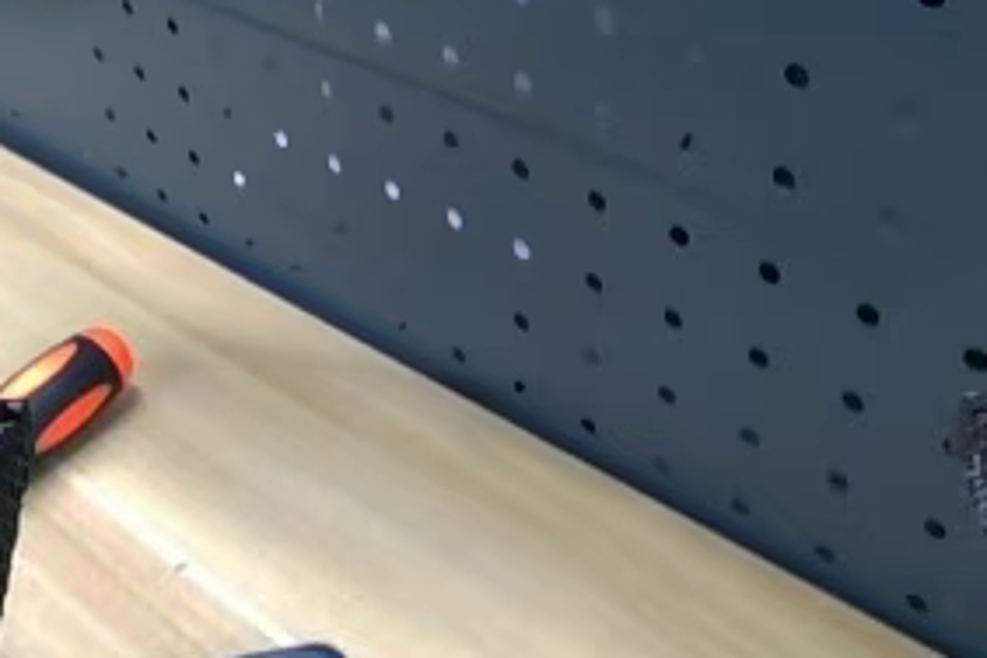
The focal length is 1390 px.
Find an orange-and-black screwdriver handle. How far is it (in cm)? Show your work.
Pixel: (78, 376)
Edges: (47, 350), (96, 418)
Apparent size = √((96 - 47)² + (418 - 350)²) = 84 px
Physical size ≈ 2.6 cm
Distance from the camera = focal length × physical size / apparent size = 1390 × 2.6 / 84 = 43.0 cm
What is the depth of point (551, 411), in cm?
43.0
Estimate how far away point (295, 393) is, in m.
0.458
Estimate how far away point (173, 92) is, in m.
0.498
